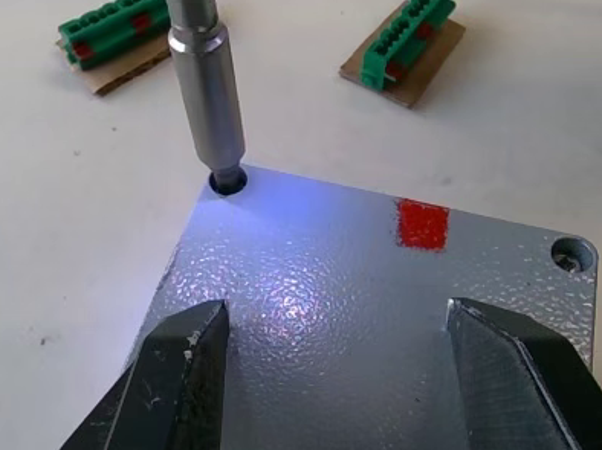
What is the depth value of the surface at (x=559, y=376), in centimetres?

Approx. 7.0 cm

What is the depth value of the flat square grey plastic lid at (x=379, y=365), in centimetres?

Approx. 9.8 cm

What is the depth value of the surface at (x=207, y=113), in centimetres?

Approx. 9.7 cm

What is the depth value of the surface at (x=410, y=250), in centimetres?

Approx. 10.9 cm

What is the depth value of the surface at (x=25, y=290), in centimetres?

Approx. 16.5 cm

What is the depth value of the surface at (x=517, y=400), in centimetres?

Approx. 7.2 cm

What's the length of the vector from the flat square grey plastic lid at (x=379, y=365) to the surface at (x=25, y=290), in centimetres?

Approx. 11.3 cm

